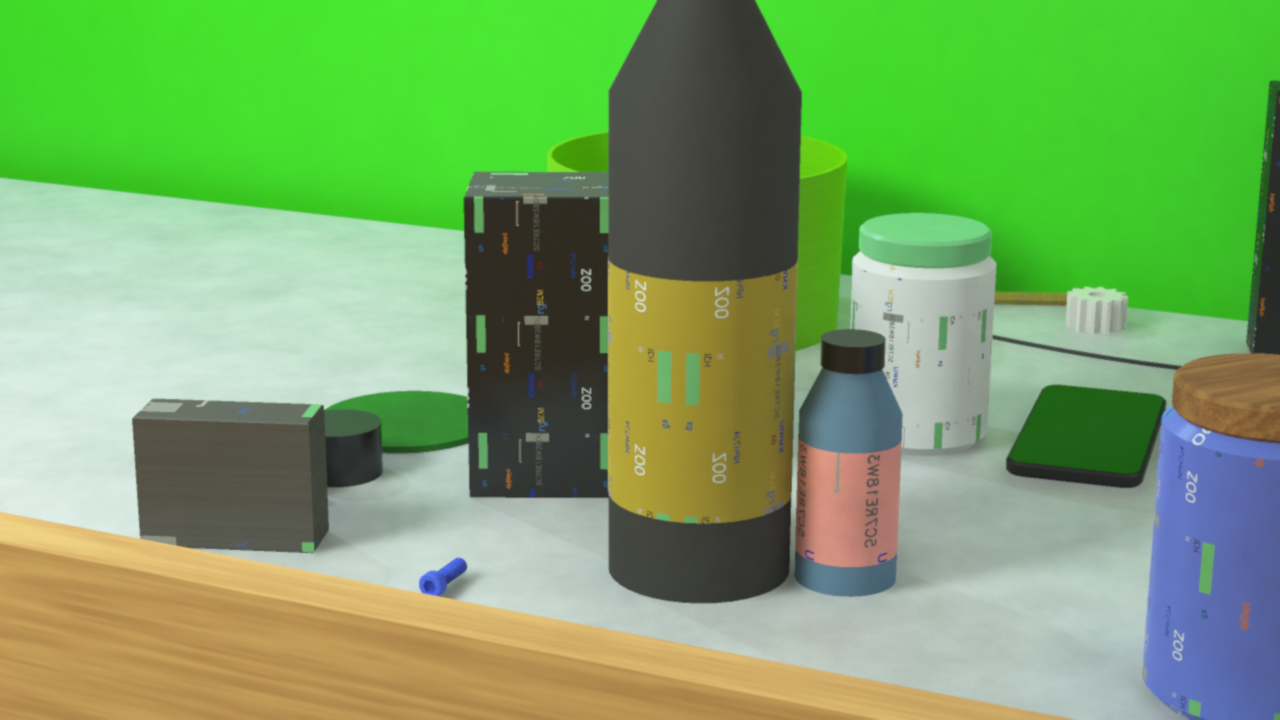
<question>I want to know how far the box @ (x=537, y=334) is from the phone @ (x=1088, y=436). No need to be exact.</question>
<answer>Estimated: 33 centimeters.</answer>
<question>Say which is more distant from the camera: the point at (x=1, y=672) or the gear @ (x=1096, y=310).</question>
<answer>The gear @ (x=1096, y=310), by depth.</answer>
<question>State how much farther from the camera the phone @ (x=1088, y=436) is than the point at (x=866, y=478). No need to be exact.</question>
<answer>About 22 centimeters.</answer>
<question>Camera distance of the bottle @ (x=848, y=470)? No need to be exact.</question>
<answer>Depth: 99 centimeters.</answer>
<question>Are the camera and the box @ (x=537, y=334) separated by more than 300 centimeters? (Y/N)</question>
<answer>N</answer>
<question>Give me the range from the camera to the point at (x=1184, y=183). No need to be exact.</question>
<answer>Approximately 149 centimeters.</answer>
